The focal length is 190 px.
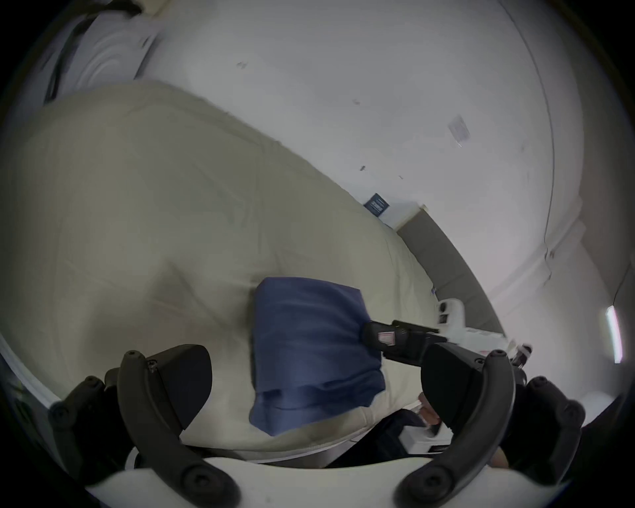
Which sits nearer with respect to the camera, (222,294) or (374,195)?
(222,294)

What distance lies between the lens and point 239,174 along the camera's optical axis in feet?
1.334

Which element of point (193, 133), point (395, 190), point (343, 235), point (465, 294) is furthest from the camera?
point (395, 190)

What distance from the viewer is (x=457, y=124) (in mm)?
905

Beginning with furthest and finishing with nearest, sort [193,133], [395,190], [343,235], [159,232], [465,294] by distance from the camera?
[395,190], [465,294], [343,235], [193,133], [159,232]

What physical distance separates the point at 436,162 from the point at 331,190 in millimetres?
954

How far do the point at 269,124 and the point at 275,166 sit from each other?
53.0 centimetres

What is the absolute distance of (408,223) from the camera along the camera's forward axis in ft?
4.533

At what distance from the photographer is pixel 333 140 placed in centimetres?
99.4

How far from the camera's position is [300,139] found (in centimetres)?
96.7

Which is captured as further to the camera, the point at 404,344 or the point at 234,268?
the point at 234,268

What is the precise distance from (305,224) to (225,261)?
10.33 inches

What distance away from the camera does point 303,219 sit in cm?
48.2

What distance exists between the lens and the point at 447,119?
88.8cm

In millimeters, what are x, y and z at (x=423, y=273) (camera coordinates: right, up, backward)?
(654, -113, -1046)

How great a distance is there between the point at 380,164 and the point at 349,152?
238 millimetres

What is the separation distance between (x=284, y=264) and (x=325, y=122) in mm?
983

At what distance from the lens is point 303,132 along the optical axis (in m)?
0.939

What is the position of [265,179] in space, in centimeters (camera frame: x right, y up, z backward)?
(-14.3, 20.8, -47.9)

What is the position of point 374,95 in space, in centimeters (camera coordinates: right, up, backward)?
(33.5, 93.4, -80.7)

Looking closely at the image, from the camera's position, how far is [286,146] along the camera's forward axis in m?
0.982

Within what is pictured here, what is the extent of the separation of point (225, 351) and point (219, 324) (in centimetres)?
3.1

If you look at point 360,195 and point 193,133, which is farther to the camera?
point 360,195
